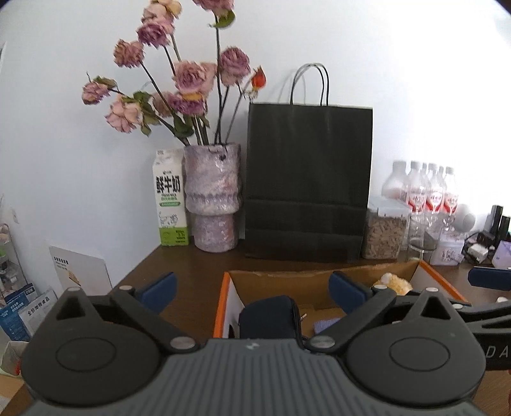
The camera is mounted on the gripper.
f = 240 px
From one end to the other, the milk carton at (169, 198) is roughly 236 mm.
